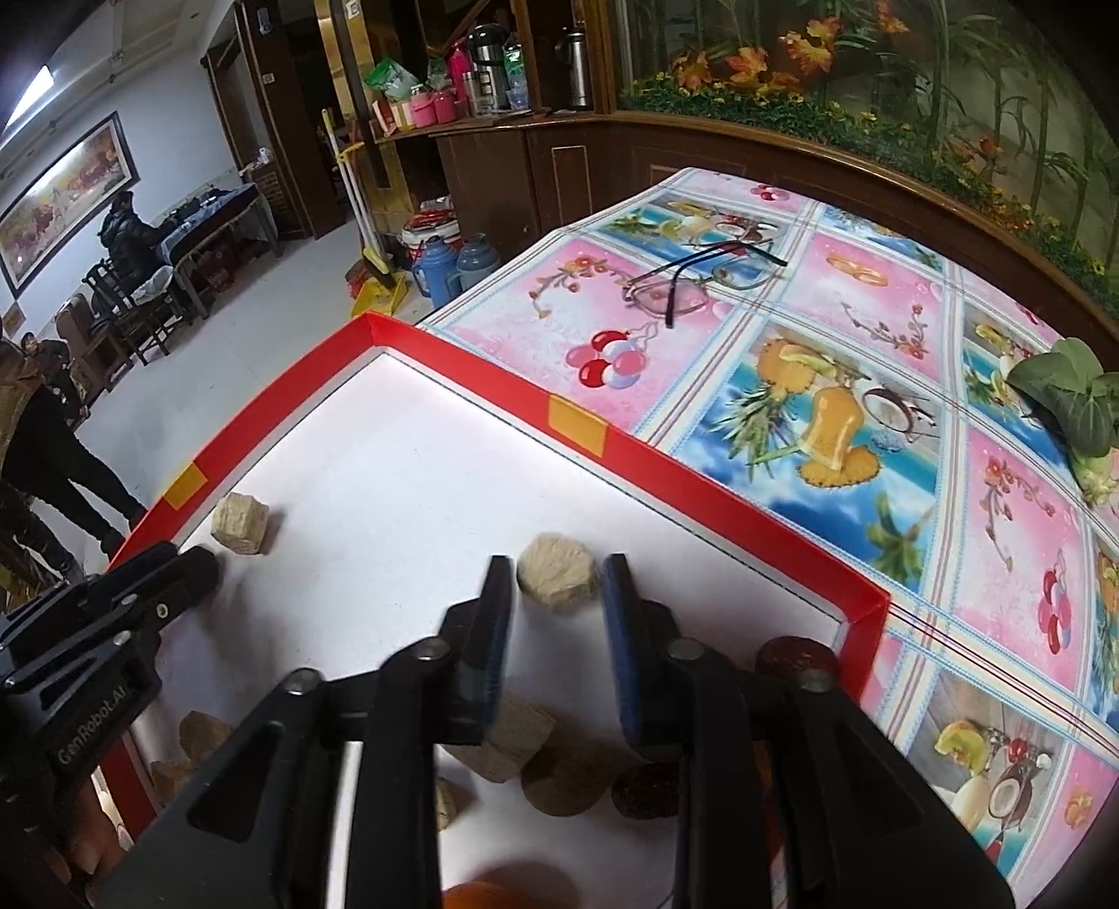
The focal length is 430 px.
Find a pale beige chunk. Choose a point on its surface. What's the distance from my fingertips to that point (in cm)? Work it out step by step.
Where the fingertips would meet: pixel (558, 580), depth ≈ 12.9 cm
Pale beige chunk: pixel (557, 582), depth ≈ 12.3 cm
Forward = object depth − fingertip depth = 12.3 − 12.9 = -0.6 cm
Right of the fingertips ≈ 0.0 cm
Down from the fingertips ≈ -0.1 cm
Total distance = √(forward² + right² + down²) = √((-0.6)² + 0.0² + (-0.1)²) = 0.6 cm
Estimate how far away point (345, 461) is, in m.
0.17
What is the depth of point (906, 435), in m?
0.16
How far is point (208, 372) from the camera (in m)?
1.79
